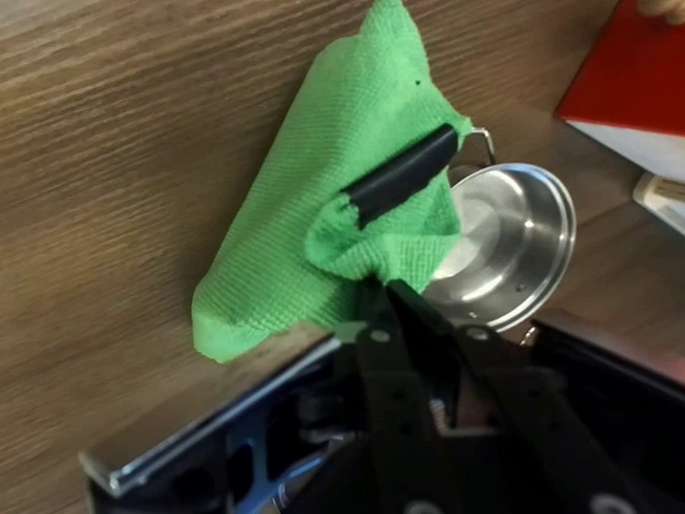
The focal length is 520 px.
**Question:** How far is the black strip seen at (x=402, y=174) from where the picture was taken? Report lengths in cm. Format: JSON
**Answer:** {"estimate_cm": 16.9}

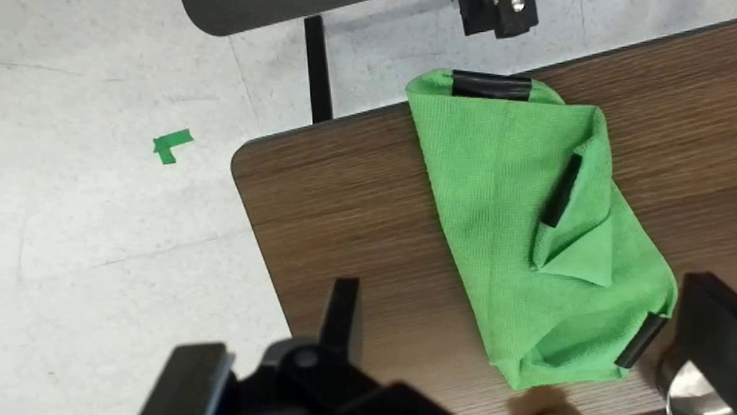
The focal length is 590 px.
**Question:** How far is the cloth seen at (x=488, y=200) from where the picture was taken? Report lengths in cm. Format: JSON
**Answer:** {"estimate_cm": 36.7}

